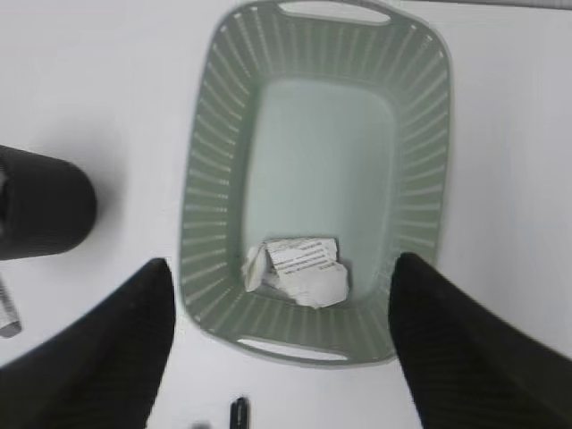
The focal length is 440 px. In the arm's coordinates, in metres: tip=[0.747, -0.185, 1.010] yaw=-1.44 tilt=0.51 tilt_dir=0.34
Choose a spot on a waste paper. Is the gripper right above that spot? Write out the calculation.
Waste paper: pixel (298, 271)
Going straight down, the gripper lands at: (310, 252)
Gap right in the picture ≈ -0.009 m
Gap up in the picture ≈ -0.014 m
Picture right, in the arm's axes = (cos(yaw), sin(yaw)) = (cos(-1.44), sin(-1.44)) = (0.130, -0.991)
Picture up, in the arm's axes = (-sin(yaw), cos(yaw)) = (0.991, 0.130)
Move = gap right × picture right + gap up × picture up = -0.009 × (0.130, -0.991) + (-0.014) × (0.991, 0.130) = (-0.015, 0.007) m
Goal = tip + move = (0.747, -0.185) + (-0.015, 0.007) = (0.732, -0.178) m
Length of the move = √((-0.015)² + 0.007²) = 0.017 m
Lined up (within 0.02 m)? 0.017 < 0.02, so yes
